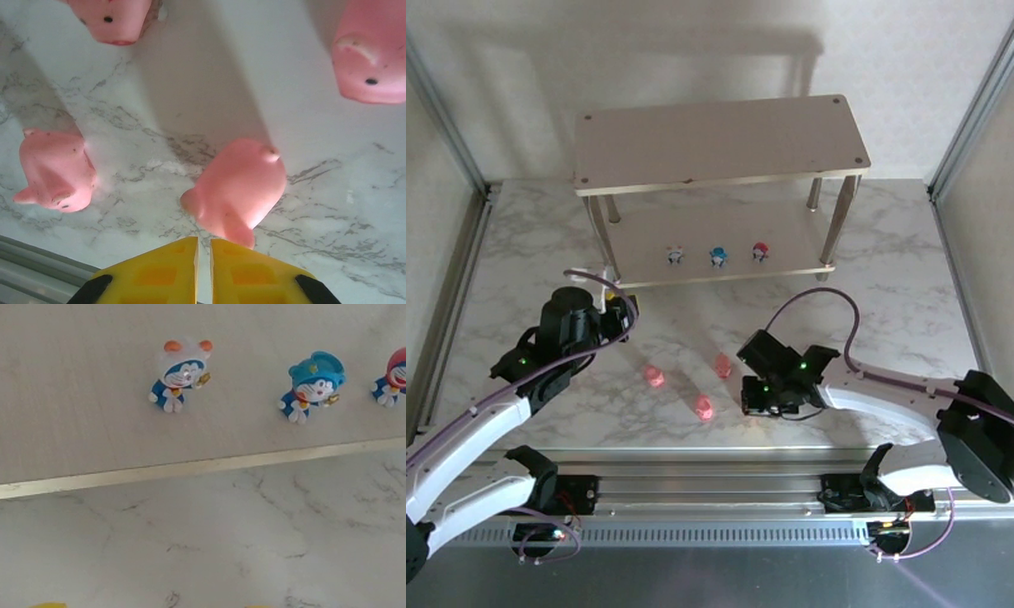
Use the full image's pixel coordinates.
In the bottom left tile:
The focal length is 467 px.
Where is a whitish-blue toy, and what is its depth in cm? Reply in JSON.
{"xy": [181, 376], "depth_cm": 27.0}
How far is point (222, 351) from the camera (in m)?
0.342
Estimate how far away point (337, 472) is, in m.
0.398
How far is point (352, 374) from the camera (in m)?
0.367
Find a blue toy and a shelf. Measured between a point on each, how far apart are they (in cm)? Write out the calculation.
Blue toy: pixel (314, 386), depth ≈ 29.4 cm
Shelf: pixel (72, 357), depth ≈ 30.1 cm
Difference in the image plane ≈ 15.7 cm
Depth difference = 30.1 - 29.4 = 0.7 cm
Total distance = √(difference in the image plane² + depth difference²) = √(15.7² + 0.7²) = 15.7 cm
